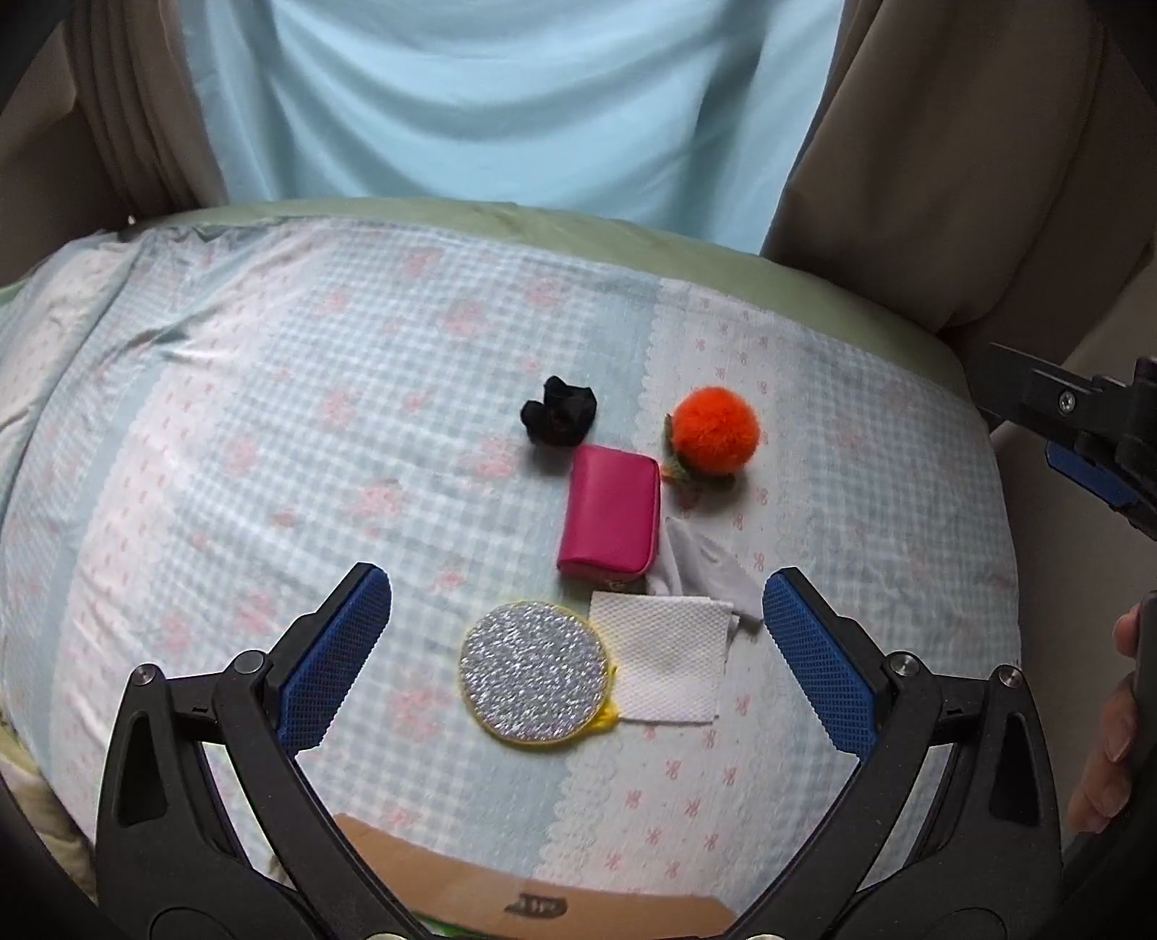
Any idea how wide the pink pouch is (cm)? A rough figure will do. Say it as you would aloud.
Seven centimetres.
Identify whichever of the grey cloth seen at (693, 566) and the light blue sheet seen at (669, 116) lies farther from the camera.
The light blue sheet.
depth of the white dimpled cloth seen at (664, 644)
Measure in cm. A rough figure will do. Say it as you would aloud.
Thirty-one centimetres.
